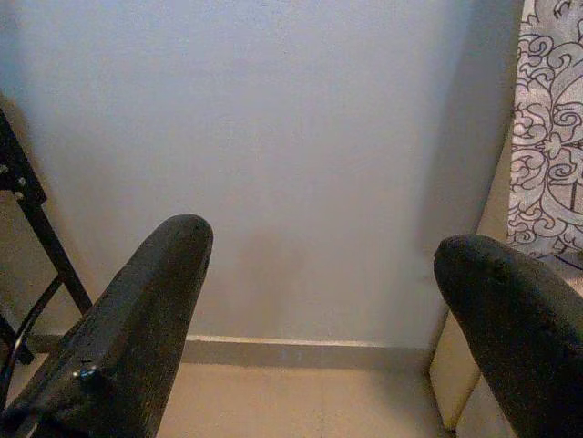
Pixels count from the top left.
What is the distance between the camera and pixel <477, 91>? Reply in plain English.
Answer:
I'd say 477 mm.
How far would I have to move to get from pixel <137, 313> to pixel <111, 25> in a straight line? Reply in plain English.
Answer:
509 mm or so.
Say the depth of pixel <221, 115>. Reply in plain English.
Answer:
Roughly 520 mm from the viewpoint.
